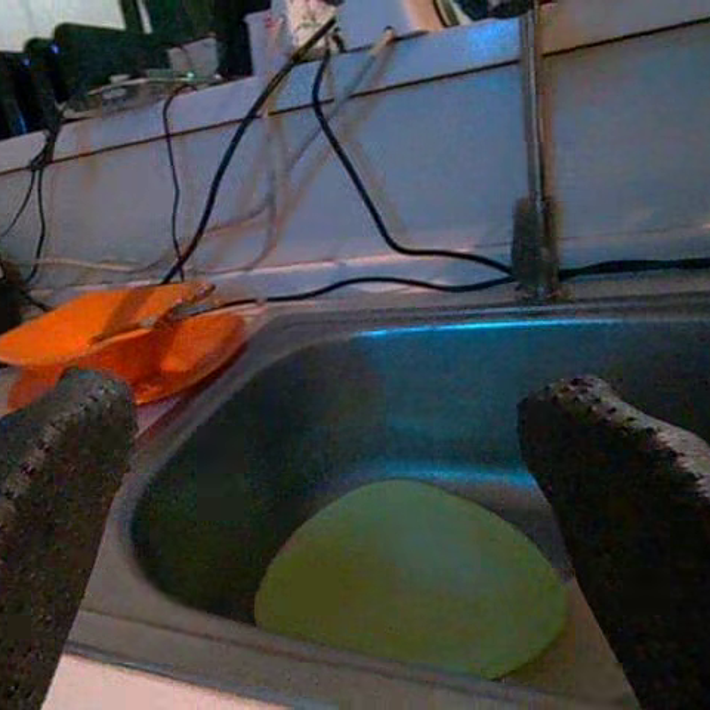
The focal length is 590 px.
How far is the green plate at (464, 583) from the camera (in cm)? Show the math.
Real size ~ 22.7 cm
Endpoints: (286, 543), (566, 607)
Size in pixels = sqrt((566 - 286)**2 + (607 - 543)**2) = 287 px
Depth = focal length * real size / size in pixels = 590 * 22.7 / 287 = 46.7 cm
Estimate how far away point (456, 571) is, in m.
0.464
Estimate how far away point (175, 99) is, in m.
0.618
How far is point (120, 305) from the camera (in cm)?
61.5
